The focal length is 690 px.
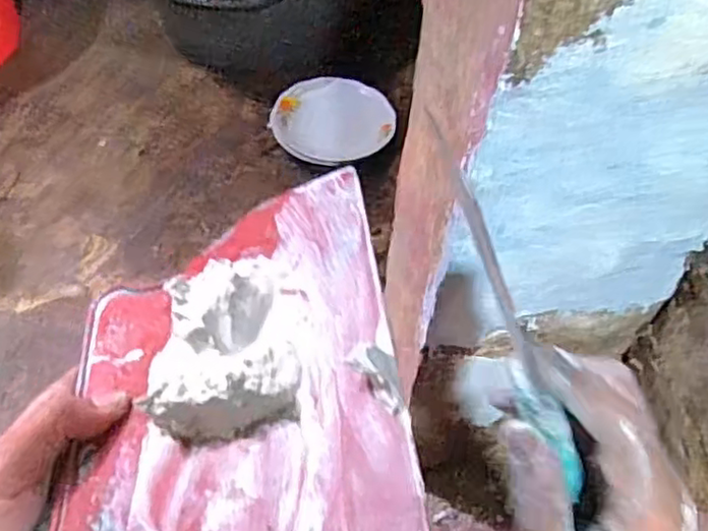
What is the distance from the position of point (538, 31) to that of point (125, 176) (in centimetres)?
97.8

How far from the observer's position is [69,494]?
0.858ft

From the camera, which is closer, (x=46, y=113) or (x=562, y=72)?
(x=562, y=72)

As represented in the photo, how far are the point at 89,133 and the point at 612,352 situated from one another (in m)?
0.992

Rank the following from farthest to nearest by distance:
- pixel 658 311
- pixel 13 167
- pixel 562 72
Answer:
1. pixel 13 167
2. pixel 658 311
3. pixel 562 72

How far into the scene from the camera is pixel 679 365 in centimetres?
55.1

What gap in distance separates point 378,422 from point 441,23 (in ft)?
0.915

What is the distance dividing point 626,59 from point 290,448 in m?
0.242

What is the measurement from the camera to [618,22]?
12.38 inches

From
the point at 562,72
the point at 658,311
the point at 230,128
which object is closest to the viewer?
the point at 562,72

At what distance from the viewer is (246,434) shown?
244 millimetres

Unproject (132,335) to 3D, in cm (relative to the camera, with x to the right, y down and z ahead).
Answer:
(-10.1, 3.2, 30.7)

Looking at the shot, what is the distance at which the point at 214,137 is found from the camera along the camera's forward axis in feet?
4.116

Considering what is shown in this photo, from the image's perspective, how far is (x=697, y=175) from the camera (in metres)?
0.437

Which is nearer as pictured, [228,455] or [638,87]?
[228,455]

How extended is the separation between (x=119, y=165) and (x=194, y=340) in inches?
39.94

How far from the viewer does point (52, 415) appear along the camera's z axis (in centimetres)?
26.6

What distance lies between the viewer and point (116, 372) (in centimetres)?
29.8

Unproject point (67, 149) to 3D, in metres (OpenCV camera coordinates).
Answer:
(-0.513, -0.208, 1.195)

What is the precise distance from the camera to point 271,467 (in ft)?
0.757

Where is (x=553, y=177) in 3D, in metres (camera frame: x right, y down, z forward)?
(0.116, -0.052, 0.413)

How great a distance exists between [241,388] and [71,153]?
1092 mm

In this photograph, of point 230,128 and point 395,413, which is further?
point 230,128
